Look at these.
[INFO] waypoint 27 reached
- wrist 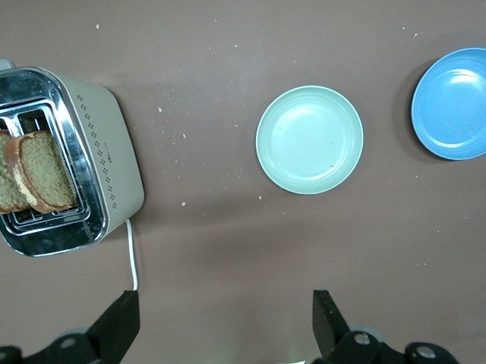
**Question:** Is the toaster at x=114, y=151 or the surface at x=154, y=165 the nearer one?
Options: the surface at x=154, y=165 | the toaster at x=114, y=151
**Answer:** the toaster at x=114, y=151

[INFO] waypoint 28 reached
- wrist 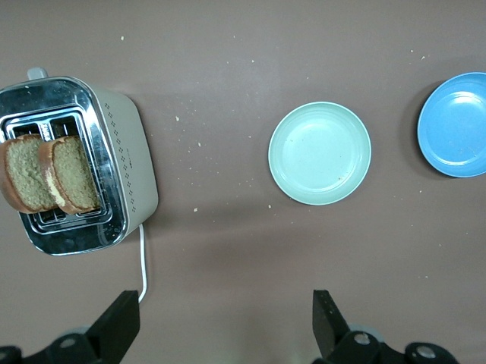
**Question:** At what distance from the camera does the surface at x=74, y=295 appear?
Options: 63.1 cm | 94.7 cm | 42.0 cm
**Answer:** 63.1 cm

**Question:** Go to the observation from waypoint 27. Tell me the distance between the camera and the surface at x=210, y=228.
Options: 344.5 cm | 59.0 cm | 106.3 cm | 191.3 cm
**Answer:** 59.0 cm

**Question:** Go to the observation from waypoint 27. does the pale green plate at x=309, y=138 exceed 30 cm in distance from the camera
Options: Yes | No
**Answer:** Yes

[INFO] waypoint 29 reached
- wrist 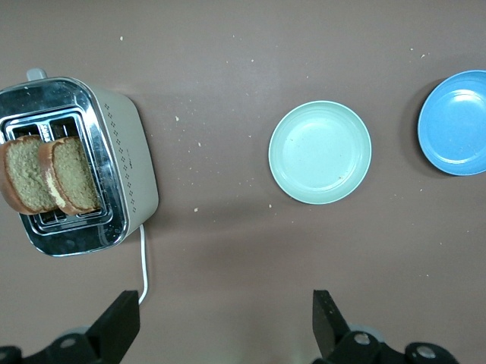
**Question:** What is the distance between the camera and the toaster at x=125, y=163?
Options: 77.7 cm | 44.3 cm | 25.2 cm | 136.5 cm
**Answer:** 44.3 cm

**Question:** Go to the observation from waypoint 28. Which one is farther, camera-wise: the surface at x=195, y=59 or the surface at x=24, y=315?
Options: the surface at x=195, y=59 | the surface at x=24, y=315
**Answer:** the surface at x=24, y=315

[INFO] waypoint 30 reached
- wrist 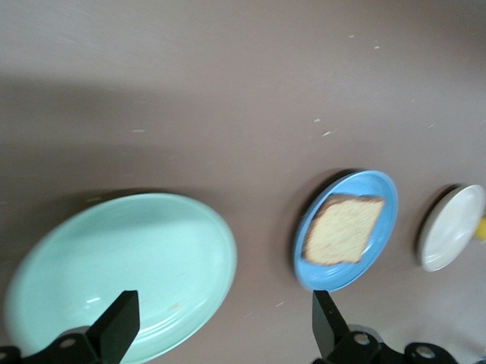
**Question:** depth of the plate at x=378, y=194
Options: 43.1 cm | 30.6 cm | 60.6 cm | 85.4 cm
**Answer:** 43.1 cm

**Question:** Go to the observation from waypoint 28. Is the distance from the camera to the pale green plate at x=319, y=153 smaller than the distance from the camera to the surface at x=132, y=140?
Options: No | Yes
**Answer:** No

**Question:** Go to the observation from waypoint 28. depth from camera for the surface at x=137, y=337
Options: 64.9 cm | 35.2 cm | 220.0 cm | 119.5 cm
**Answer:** 64.9 cm

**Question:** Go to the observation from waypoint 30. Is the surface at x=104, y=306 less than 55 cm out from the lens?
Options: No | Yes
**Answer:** Yes

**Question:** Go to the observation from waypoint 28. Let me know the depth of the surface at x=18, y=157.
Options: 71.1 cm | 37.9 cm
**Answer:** 37.9 cm

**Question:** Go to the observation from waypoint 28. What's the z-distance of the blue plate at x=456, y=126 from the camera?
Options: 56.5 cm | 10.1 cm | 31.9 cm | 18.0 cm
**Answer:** 56.5 cm

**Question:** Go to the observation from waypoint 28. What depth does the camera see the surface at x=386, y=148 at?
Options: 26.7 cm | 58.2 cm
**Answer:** 58.2 cm

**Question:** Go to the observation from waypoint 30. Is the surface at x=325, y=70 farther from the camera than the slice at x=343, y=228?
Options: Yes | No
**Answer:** No

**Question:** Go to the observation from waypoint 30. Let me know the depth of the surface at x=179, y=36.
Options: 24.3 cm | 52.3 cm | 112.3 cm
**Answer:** 24.3 cm

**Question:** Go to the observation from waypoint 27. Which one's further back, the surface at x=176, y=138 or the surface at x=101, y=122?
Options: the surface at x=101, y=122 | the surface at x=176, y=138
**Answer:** the surface at x=176, y=138

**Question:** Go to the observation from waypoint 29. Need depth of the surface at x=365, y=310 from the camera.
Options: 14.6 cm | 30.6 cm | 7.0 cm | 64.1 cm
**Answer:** 64.1 cm

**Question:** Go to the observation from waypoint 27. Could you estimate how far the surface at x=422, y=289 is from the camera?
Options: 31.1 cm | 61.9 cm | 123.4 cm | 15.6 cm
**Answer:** 61.9 cm

